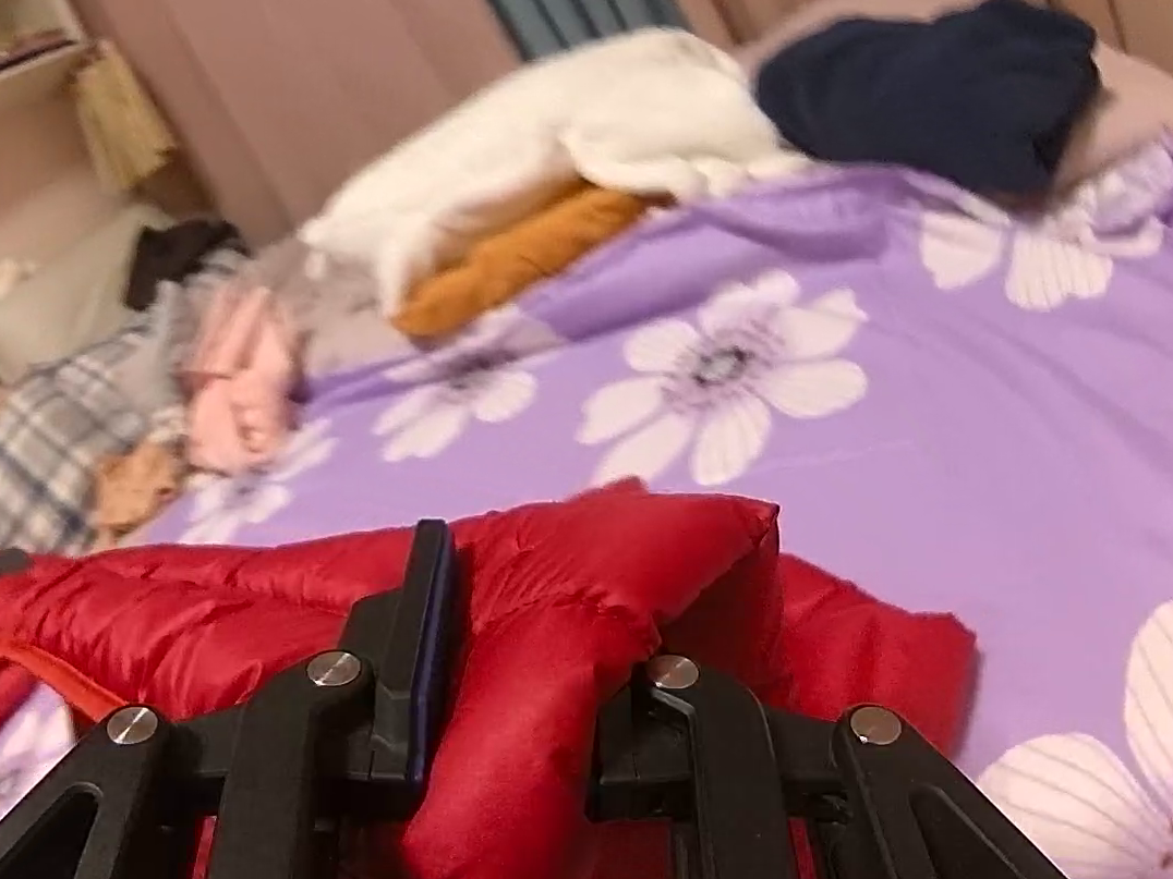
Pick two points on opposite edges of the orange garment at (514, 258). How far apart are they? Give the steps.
Real size ≈ 26.1 cm
Edges: (397, 327), (628, 193)
Size in pixels = √((628 - 397)² + (327 - 193)²) = 267 px
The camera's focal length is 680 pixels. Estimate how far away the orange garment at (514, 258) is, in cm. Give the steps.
Distance from the camera = focal length · real size / size in pixels = 680 · 26.1 / 267 = 66.5 cm
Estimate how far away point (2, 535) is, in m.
0.776
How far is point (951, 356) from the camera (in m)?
0.353
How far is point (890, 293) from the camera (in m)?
0.438
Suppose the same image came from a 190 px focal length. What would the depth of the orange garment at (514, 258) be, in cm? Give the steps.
Distance from the camera = focal length · real size / size in pixels = 190 · 26.1 / 267 = 18.6 cm
